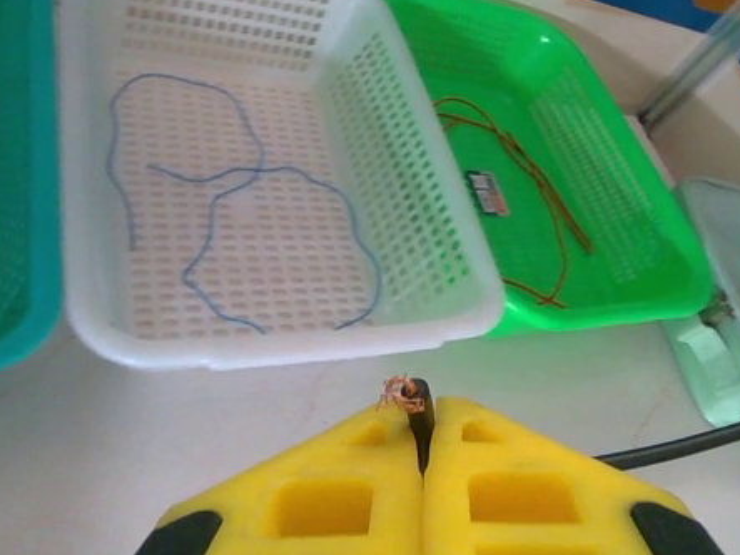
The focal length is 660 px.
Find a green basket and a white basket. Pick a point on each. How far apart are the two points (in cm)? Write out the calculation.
Green basket: pixel (486, 52), depth ≈ 73.6 cm
White basket: pixel (308, 52), depth ≈ 62.0 cm
Offset in the image plane ≈ 18.3 cm
Depth offset = 73.6 − 62.0 = 11.6 cm
Straight-line distance = √(offset in the image plane² + depth offset²) = √(18.3² + 11.6²) = 21.7 cm
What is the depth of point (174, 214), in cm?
48.0
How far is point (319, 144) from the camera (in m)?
0.590
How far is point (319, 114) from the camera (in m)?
0.612
